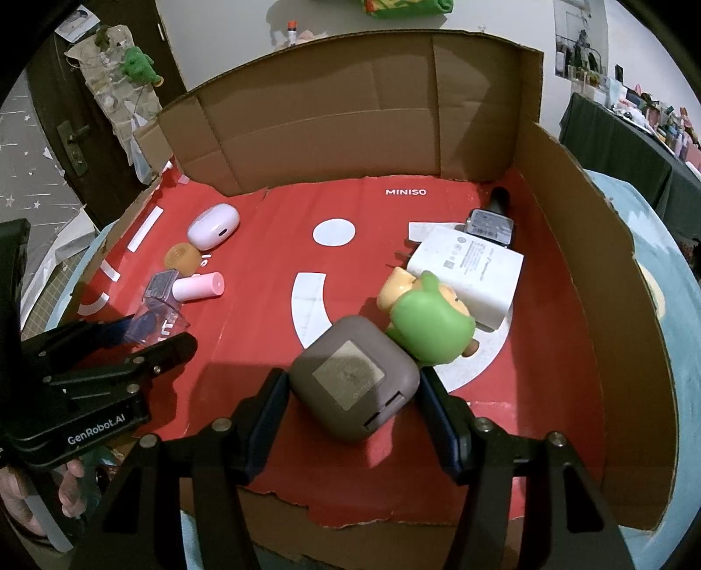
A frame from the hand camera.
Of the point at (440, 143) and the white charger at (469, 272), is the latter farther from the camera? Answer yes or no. no
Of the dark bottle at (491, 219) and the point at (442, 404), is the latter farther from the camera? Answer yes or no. no
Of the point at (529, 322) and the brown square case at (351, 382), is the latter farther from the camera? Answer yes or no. no
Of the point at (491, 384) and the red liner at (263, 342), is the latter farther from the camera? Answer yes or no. yes
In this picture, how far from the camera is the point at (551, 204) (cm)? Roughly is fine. 13 cm
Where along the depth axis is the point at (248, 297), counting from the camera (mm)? 174 mm
